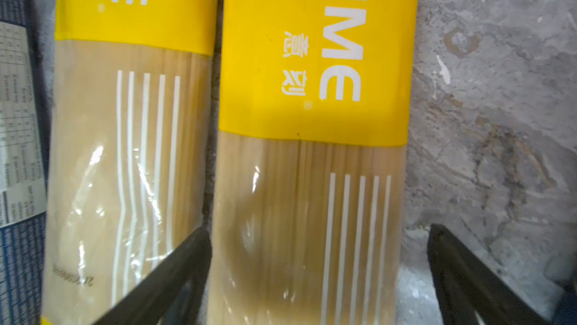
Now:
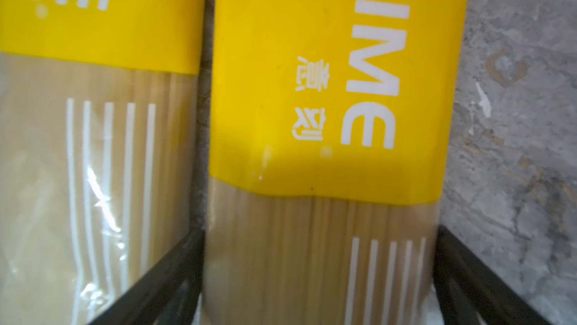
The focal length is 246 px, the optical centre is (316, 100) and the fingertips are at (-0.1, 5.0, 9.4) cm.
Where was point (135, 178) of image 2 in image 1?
[165, 132]
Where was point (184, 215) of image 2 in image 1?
[201, 169]
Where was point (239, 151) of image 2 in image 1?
[241, 106]
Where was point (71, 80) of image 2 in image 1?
[120, 56]
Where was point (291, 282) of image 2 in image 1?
[283, 209]
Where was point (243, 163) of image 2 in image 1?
[244, 116]
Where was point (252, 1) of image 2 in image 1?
out of view
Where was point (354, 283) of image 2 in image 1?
[333, 210]
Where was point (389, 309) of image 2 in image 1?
[361, 231]
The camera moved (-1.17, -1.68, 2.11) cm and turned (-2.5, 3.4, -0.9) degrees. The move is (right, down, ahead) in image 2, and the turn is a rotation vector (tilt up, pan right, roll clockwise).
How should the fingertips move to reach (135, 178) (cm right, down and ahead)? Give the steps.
Match in image 1: (165, 132)
Lens distortion: small
With the camera's turn undone = (165, 132) rotated by (2.5, -3.4, 0.9) degrees = (144, 120)
Shift in y = 120 − 178 = -58 px
Pixels from centre = 120 − 100 = 20 px
Depth = (focal length × move down − pixels from centre × move ahead) / shift = (246 × (-1.68) − 20 × 2.11) / (-58) = (-413.28 − 42.2) / (-58) = -455.48 / (-58) = 7.9 cm
Right of the camera ≈ -5.8 cm
Down from the camera ≈ 2.3 cm
Offset = (right, down, depth) − fingertips = (-5.8, 2.3, 7.9) − (-0.1, 5.0, 9.4) = (-5.7, -2.7, -1.5) cm
Between the fingers? no
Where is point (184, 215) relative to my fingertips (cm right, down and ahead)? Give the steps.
Match in image 1: (201, 169)
Lens distortion: small
With the camera's turn undone = (201, 169) rotated by (2.5, -3.4, 0.9) degrees = (183, 157)
Shift in y = 157 − 215 = -58 px
Pixels from centre = 157 − 100 = 57 px
Depth = (focal length × move down − pixels from centre × move ahead) / shift = (246 × (-1.68) − 57 × 2.11) / (-58) = (-413.28 − 120.27) / (-58) = -533.55 / (-58) = 9.2 cm
Right of the camera ≈ -4.9 cm
Down from the camera ≈ 4.0 cm
Offset = (right, down, depth) − fingertips = (-4.9, 4.0, 9.2) − (-0.1, 5.0, 9.4) = (-4.8, -1.0, -0.2) cm
Between the fingers? maybe
